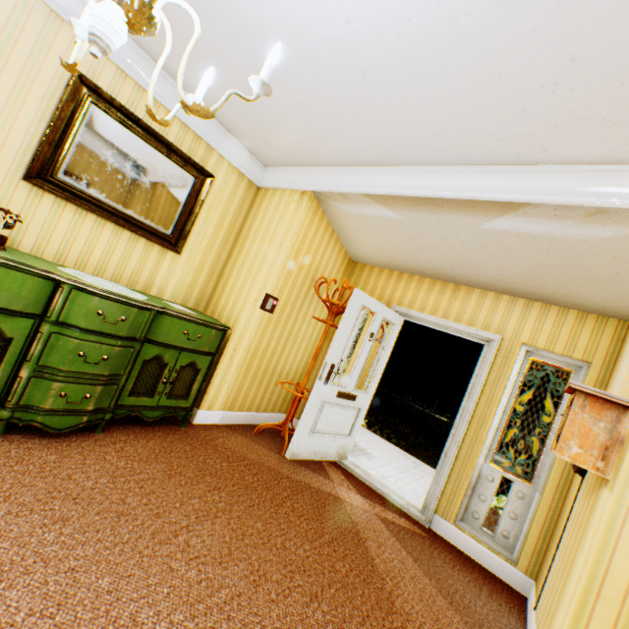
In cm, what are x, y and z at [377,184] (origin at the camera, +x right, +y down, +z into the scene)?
(61, -126, 304)

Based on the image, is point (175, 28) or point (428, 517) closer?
point (175, 28)

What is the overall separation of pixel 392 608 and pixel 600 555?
1305mm

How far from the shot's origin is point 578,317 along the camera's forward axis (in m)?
3.31

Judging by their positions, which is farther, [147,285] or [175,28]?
[147,285]

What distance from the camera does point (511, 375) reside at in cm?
354

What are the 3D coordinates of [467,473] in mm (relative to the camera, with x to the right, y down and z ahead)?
(1688, 1754, 3475)

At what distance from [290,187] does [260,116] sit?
0.89 m

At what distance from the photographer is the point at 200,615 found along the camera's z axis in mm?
1563

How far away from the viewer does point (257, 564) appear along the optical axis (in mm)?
2021

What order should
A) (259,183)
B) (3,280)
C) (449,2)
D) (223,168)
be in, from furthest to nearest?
(259,183) → (223,168) → (3,280) → (449,2)

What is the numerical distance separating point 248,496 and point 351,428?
6.14ft

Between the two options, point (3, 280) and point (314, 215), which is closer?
point (3, 280)

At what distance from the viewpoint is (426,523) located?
3.51 metres

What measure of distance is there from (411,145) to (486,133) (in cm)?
58

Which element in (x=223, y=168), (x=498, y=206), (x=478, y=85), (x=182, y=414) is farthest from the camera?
(x=223, y=168)

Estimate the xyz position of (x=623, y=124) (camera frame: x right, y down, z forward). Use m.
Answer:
(1.68, -1.03, 1.71)

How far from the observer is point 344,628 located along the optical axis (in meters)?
1.83

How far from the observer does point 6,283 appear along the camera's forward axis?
2.01 m

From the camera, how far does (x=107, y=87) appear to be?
2.75 metres

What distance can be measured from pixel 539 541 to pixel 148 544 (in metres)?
3.43

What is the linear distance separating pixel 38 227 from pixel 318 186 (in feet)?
8.60

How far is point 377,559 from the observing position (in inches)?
101
